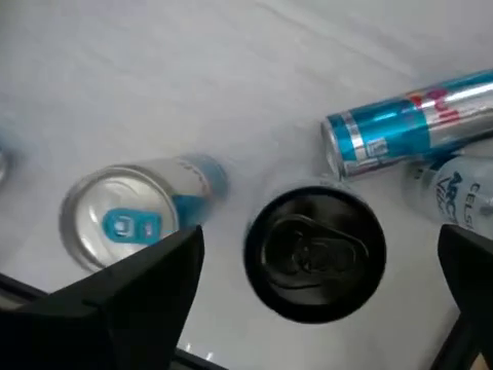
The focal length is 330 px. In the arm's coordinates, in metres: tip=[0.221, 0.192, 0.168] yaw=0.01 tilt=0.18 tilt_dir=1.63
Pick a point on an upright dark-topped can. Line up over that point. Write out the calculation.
Upright dark-topped can: at (317, 250)
Where the gripper would land: (321, 225)
Gap right in the picture: about -0.002 m
Gap up in the picture: about -0.010 m
Picture right, in the arm's axes = (cos(yaw), sin(yaw)) = (cos(0.01), sin(0.01)) = (1.000, 0.010)
Picture up, in the arm's axes = (-sin(yaw), cos(yaw)) = (-0.010, 1.000)
Move = gap right * picture right + gap up * picture up = -0.002 * (1.000, 0.010) + (-0.010) * (-0.010, 1.000) = (-0.002, -0.010) m
Goal = tip + move = (0.221, 0.192) + (-0.002, -0.010) = (0.219, 0.182) m
Length of the move = sqrt((-0.002)^2 + (-0.010)^2) = 0.010 m
Lined up already (within 0.02 m)? 0.010 < 0.02, so yes
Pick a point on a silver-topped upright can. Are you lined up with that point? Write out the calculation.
Silver-topped upright can: at (120, 222)
Where the gripper would land: (321, 225)
Gap right in the picture: about -0.089 m
Gap up in the picture: about -0.005 m
Picture right, in the arm's axes = (cos(yaw), sin(yaw)) = (cos(0.01), sin(0.01)) = (1.000, 0.010)
Picture up, in the arm's axes = (-sin(yaw), cos(yaw)) = (-0.010, 1.000)
Move = gap right * picture right + gap up * picture up = -0.089 * (1.000, 0.010) + (-0.005) * (-0.010, 1.000) = (-0.089, -0.006) m
Goal = tip + move = (0.221, 0.192) + (-0.089, -0.006) = (0.132, 0.186) m
Length of the move = sqrt((-0.089)^2 + (-0.006)^2) = 0.089 m
Lined up (within 0.02 m)? 0.089 >= 0.02, so no
